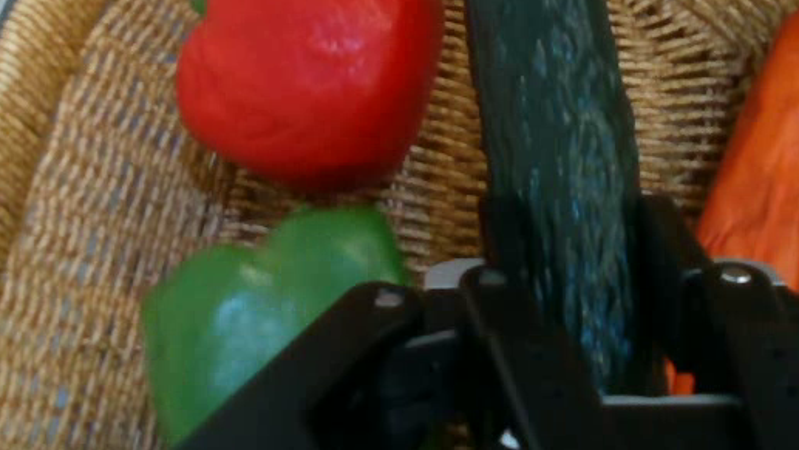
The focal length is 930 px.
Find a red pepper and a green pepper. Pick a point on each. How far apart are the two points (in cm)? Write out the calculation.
Red pepper: pixel (309, 59), depth ≈ 23.2 cm
Green pepper: pixel (268, 311), depth ≈ 20.9 cm
Difference in the image plane ≈ 5.7 cm
Depth difference = 23.2 − 20.9 = 2.3 cm
Total distance = √(difference in the image plane² + depth difference²) = √(5.7² + 2.3²) = 6.1 cm
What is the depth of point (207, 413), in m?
0.206
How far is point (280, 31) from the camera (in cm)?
23.4
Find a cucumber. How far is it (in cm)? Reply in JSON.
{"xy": [544, 59], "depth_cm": 17.6}
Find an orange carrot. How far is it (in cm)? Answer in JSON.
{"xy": [776, 158], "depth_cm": 24.8}
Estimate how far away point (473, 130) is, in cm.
29.2
